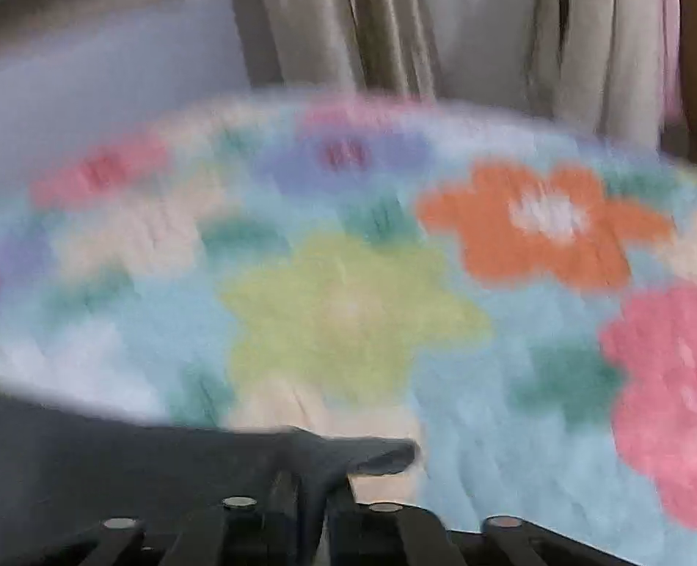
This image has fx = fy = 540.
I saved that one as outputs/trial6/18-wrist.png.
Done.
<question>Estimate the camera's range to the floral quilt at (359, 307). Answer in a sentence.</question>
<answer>The image puts the floral quilt at (359, 307) at a depth of 28.8 cm.</answer>
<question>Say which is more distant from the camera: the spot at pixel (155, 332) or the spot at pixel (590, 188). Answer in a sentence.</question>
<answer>Of the spot at pixel (155, 332) and the spot at pixel (590, 188), the one farther from the camera is the spot at pixel (590, 188).</answer>
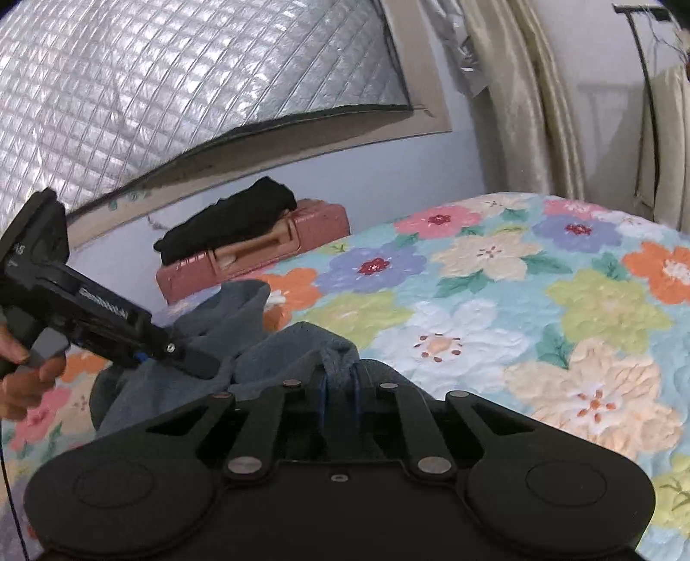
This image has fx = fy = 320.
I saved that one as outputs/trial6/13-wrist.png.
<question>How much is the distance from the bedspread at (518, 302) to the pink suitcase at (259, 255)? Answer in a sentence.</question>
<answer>The Euclidean distance from the bedspread at (518, 302) to the pink suitcase at (259, 255) measures 48.4 cm.</answer>
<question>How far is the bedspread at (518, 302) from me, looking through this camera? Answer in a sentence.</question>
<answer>The range from the camera to the bedspread at (518, 302) is 29.5 cm.</answer>
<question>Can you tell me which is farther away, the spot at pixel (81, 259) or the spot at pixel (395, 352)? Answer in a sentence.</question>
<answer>Of the spot at pixel (81, 259) and the spot at pixel (395, 352), the more distant from the viewpoint is the spot at pixel (81, 259).</answer>
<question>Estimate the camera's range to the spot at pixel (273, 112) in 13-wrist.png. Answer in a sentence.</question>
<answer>The distance between the lens and the spot at pixel (273, 112) in 13-wrist.png is 66.3 cm.</answer>
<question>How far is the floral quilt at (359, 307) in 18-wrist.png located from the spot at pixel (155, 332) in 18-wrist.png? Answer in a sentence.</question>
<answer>The 3D distance between the floral quilt at (359, 307) in 18-wrist.png and the spot at pixel (155, 332) in 18-wrist.png comes to 11.3 cm.</answer>
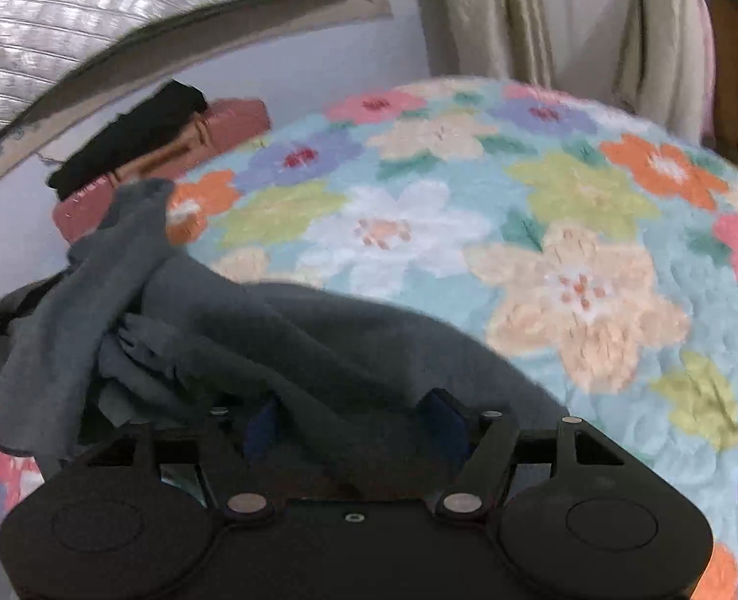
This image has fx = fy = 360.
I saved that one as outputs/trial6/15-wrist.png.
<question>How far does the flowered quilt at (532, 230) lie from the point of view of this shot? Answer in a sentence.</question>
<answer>From where the picture was taken, the flowered quilt at (532, 230) is about 25.0 cm away.</answer>
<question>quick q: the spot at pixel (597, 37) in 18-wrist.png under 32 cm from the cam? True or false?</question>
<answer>false</answer>
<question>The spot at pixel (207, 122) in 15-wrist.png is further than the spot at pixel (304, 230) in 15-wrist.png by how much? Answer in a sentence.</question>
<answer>The spot at pixel (207, 122) in 15-wrist.png is farther from the camera than the spot at pixel (304, 230) in 15-wrist.png by 22.5 cm.</answer>
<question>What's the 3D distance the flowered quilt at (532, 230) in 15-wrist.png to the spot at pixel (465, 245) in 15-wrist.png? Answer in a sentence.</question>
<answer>The straight-line distance between the flowered quilt at (532, 230) in 15-wrist.png and the spot at pixel (465, 245) in 15-wrist.png is 5.6 cm.</answer>
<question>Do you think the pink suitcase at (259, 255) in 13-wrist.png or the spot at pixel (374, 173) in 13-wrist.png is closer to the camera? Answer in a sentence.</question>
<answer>Between the spot at pixel (374, 173) in 13-wrist.png and the pink suitcase at (259, 255) in 13-wrist.png, the nearer to the camera turns out to be the pink suitcase at (259, 255) in 13-wrist.png.</answer>
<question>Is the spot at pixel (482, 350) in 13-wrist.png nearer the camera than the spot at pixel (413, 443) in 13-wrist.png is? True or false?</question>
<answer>false</answer>
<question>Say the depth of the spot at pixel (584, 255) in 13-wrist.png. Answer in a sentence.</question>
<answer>Looking through the camera, the spot at pixel (584, 255) in 13-wrist.png is about 32.7 cm away.</answer>
